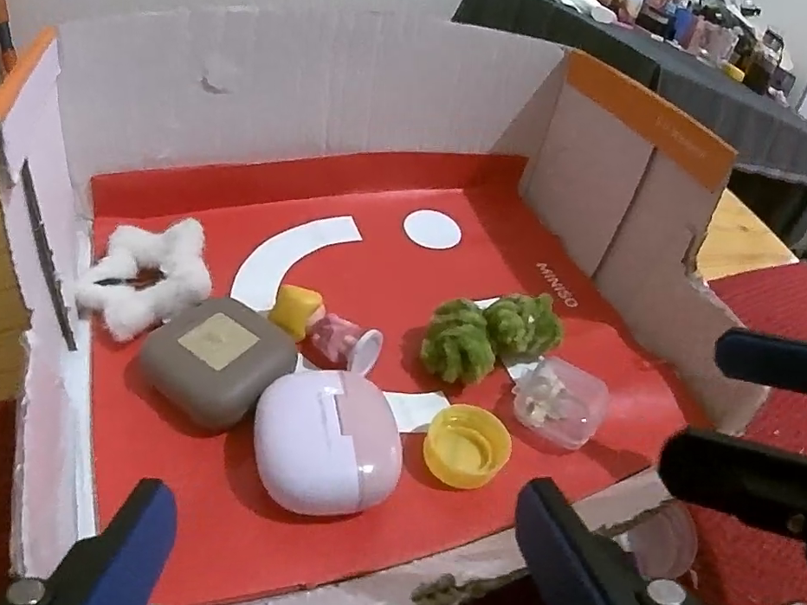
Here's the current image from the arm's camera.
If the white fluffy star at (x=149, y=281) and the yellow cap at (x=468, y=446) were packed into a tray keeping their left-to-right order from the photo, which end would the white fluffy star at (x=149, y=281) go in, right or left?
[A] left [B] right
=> [A]
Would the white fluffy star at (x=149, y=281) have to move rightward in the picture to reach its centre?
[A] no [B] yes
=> [B]
